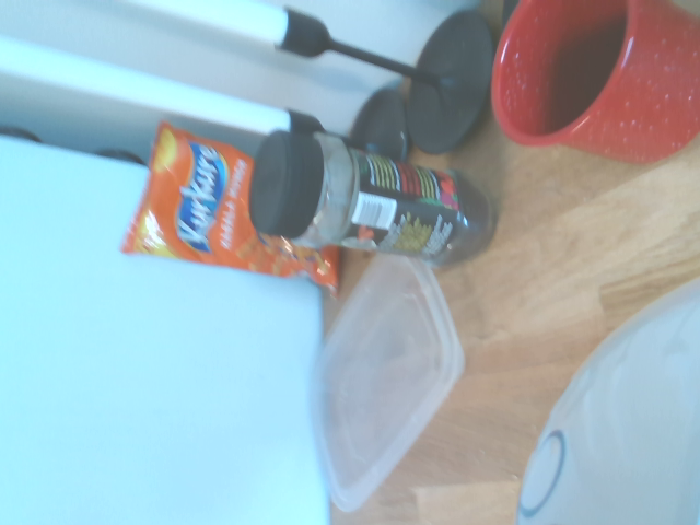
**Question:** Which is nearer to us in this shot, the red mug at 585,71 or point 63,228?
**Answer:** The red mug at 585,71

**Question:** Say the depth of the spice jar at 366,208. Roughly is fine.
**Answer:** 40 cm

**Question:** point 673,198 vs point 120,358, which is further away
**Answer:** Point 120,358

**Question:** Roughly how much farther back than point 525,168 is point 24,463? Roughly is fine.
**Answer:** 8 cm

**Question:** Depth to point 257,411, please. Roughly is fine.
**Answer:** 60 cm

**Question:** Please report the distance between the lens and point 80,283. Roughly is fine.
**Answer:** 57 cm

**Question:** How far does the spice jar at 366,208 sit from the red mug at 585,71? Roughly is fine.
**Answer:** 14 cm

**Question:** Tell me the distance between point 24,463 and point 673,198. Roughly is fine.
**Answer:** 48 cm

